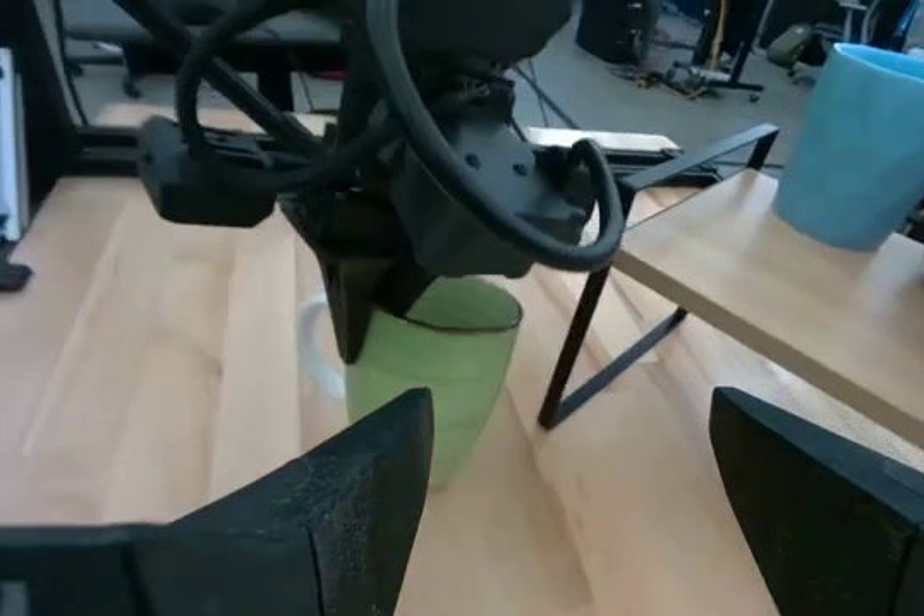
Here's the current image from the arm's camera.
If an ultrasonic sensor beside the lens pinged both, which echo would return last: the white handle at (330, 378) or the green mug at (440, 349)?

the white handle

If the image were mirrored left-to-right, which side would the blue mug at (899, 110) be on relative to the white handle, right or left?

left

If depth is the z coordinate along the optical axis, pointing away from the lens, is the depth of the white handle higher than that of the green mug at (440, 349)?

yes

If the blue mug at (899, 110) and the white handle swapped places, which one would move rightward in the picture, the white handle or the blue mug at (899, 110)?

the white handle

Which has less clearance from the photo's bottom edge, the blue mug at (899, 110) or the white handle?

the white handle

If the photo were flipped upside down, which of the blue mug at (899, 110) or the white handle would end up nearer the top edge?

the white handle

